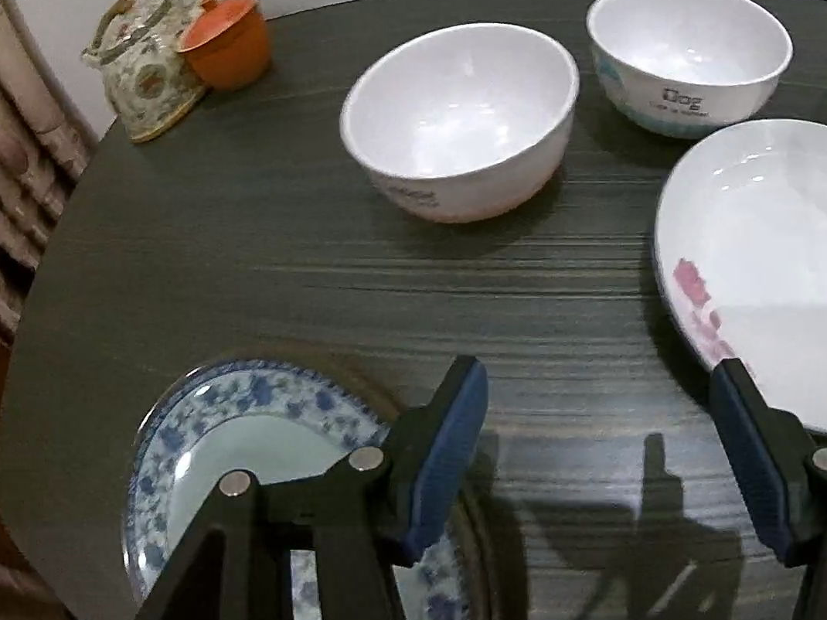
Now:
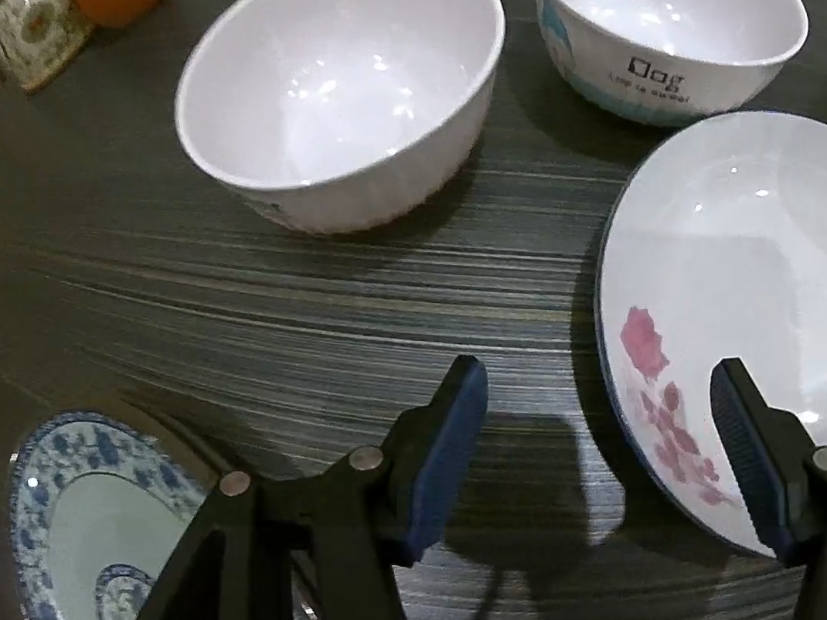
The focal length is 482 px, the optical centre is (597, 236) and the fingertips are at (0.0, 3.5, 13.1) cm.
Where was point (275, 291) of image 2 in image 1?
[411, 271]
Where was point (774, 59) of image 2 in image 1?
[768, 76]
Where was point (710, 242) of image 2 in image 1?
[736, 215]
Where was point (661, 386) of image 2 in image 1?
[707, 312]
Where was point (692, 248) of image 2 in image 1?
[722, 221]
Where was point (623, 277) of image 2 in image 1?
[672, 245]
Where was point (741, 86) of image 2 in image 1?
[747, 100]
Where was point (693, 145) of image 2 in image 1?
[714, 148]
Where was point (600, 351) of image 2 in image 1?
[661, 294]
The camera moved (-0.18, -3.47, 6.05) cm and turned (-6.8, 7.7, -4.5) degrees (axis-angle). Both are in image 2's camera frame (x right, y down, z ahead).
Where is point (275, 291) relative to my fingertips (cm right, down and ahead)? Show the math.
Match in image 1: (411, 271)
Lens distortion: too large to triangulate
Estimated depth ≈ 13.8 cm
Right of the camera ≈ -11.1 cm
Down from the camera ≈ 1.9 cm
Offset = (right, down, depth) - fingertips = (-11.1, 1.9, 13.8) - (0.0, 3.5, 13.1) = (-11.1, -1.6, 0.7) cm
Between the fingers? no
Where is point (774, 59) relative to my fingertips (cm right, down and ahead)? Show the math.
Match in image 1: (768, 76)
Lens distortion: too large to triangulate
Estimated depth ≈ 14.1 cm
Right of the camera ≈ 5.7 cm
Down from the camera ≈ -5.7 cm
Offset = (right, down, depth) - fingertips = (5.7, -5.7, 14.1) - (0.0, 3.5, 13.1) = (5.7, -9.2, 1.0) cm
Between the fingers? no
